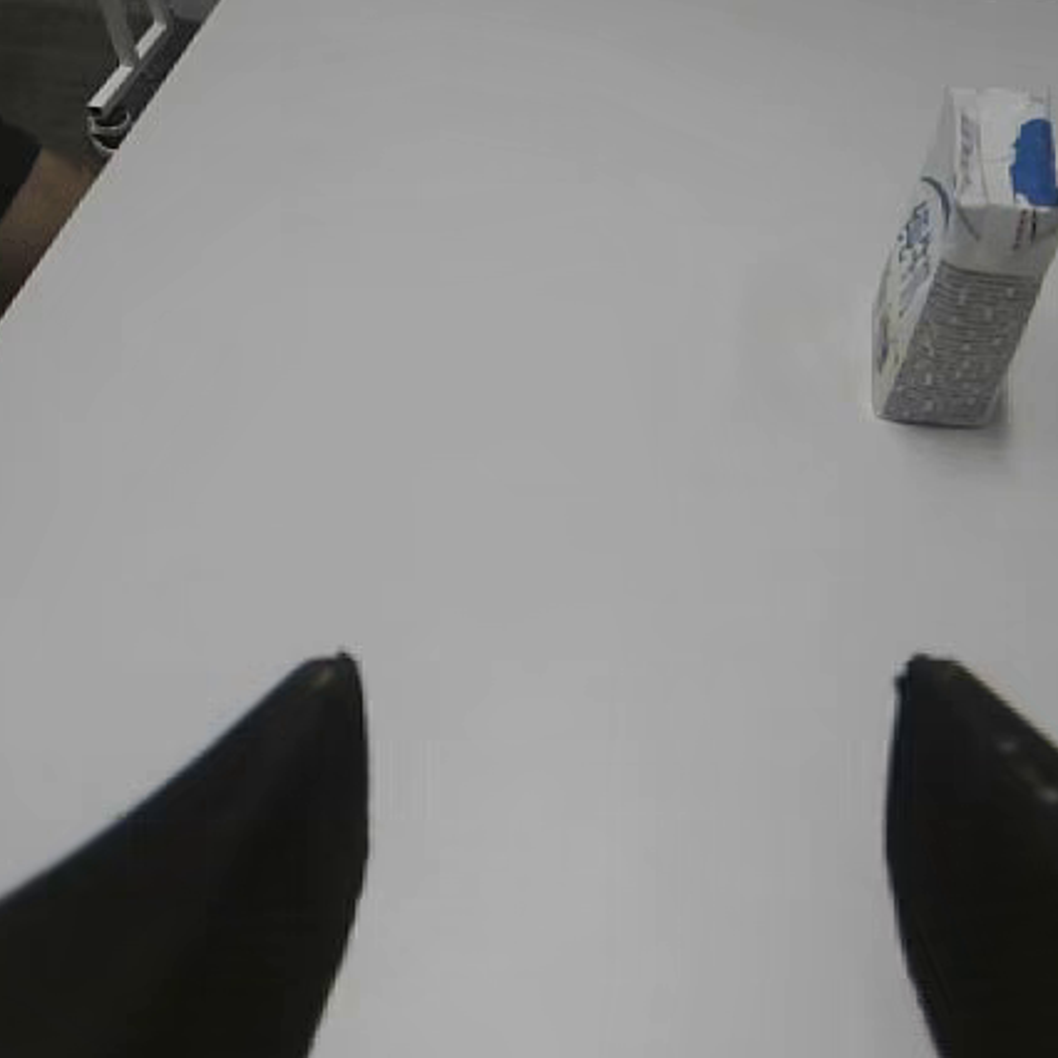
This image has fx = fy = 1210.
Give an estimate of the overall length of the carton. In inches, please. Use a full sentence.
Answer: The true length of the carton, not its pixel size, is 4.7 inches.
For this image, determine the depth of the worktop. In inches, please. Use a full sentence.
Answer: The distance from the camera to the worktop is 18.9 inches.
